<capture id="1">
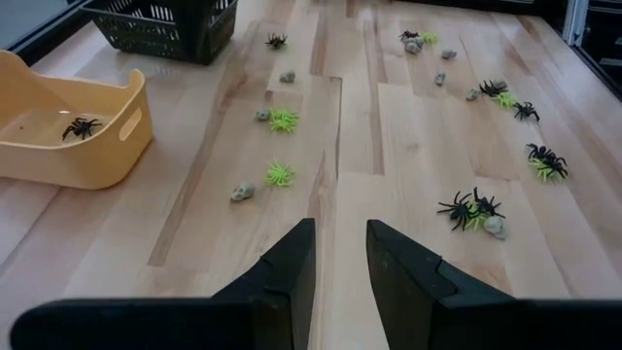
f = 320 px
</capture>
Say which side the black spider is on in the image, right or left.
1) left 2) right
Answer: 1)
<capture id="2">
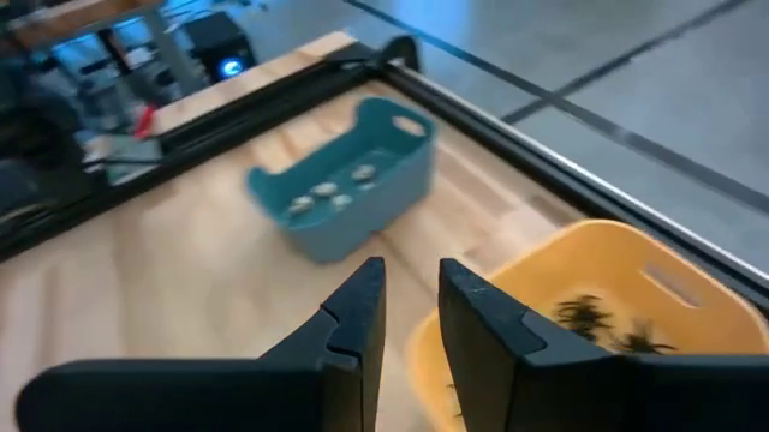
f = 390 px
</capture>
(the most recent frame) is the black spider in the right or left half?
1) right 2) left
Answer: 1)
